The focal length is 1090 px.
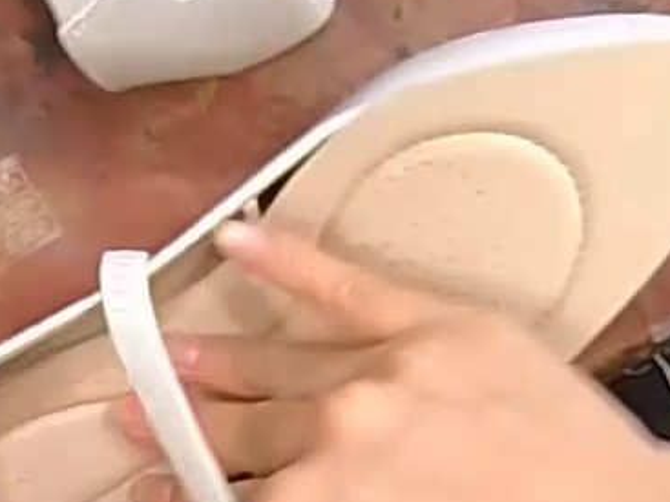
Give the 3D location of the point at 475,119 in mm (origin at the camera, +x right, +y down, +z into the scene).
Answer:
(33, -31, 269)

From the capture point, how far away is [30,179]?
311 mm

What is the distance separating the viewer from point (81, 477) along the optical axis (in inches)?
11.65

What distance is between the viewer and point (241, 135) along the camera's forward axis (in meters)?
0.321

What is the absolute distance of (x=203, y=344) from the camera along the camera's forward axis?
296mm

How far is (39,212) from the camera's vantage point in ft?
1.023

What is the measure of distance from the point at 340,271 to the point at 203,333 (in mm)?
52

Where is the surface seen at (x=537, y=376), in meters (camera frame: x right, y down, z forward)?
(0.045, 0.028, 0.245)

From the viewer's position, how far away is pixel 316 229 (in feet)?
0.948

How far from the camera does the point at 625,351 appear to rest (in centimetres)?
34.1

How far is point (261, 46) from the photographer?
0.906 ft

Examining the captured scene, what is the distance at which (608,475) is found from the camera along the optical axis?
0.227 m

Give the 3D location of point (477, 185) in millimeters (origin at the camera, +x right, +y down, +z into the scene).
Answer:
(34, -15, 272)
